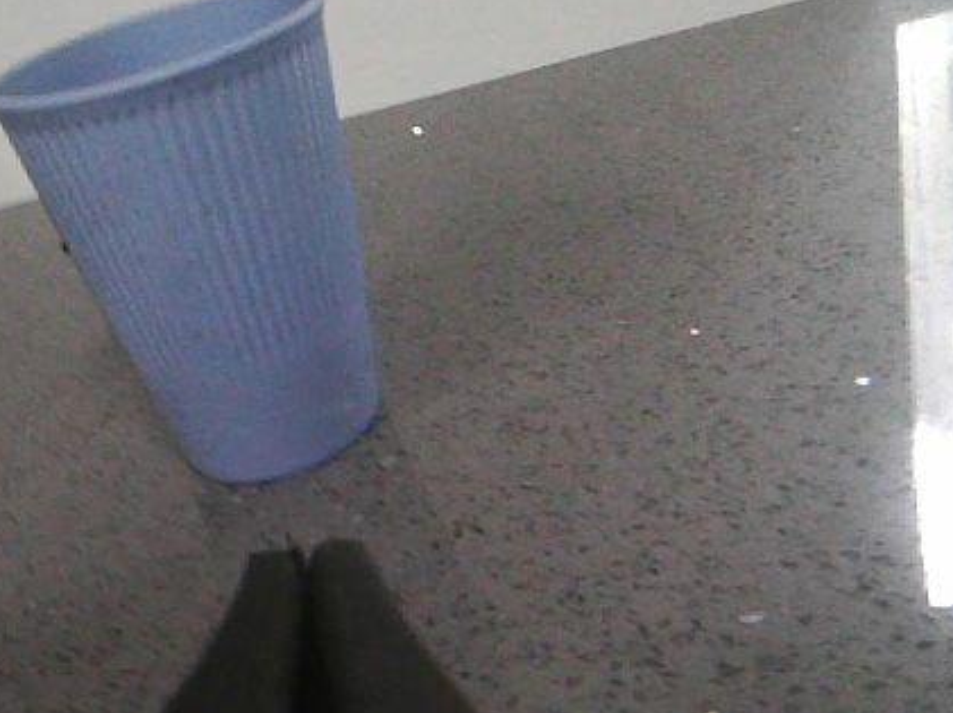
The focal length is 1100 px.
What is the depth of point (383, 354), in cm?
32.8
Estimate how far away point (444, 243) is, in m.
0.391
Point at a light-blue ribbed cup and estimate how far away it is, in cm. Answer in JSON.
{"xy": [177, 136], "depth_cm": 23.2}
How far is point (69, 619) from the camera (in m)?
0.256
